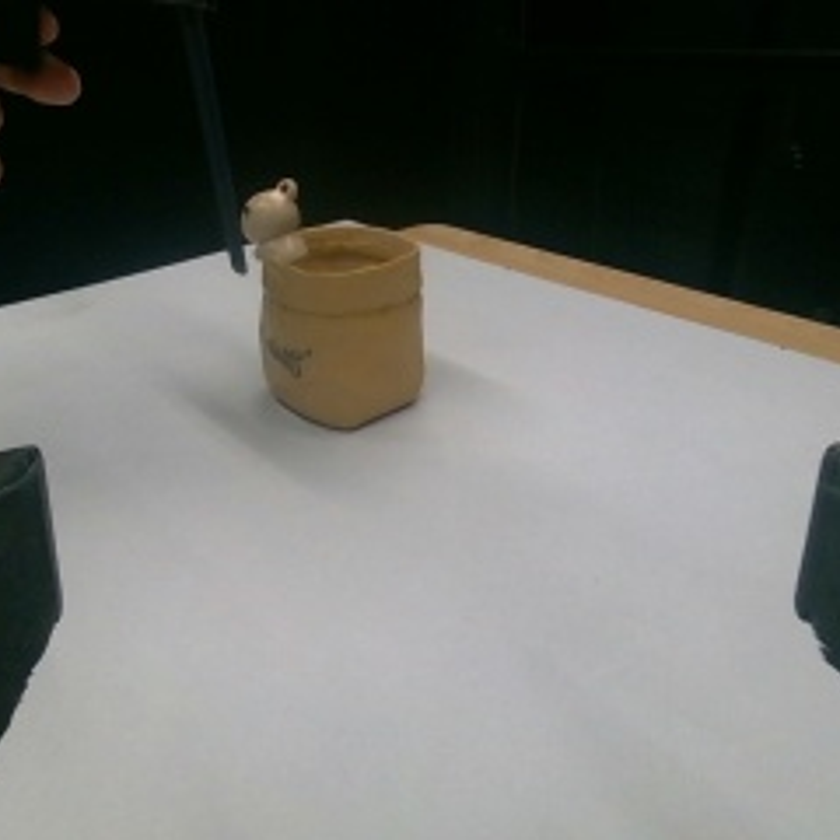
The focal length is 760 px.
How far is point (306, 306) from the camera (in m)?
0.333
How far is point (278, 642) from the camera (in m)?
0.243
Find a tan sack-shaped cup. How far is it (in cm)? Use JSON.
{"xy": [344, 306], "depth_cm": 32.9}
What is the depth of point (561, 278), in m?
0.582
